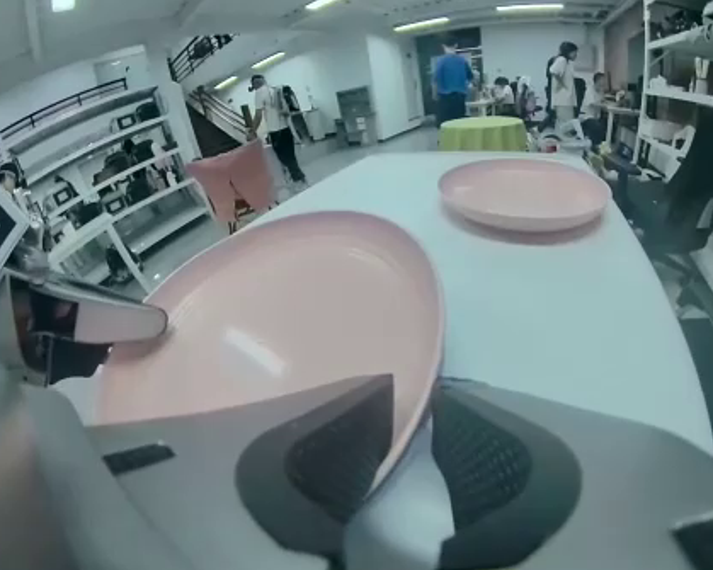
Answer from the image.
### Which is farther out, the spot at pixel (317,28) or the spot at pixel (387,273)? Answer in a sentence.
It would be the spot at pixel (317,28).

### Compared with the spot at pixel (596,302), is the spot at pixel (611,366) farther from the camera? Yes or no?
no

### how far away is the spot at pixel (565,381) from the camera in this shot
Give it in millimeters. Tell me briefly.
131 millimetres or so.

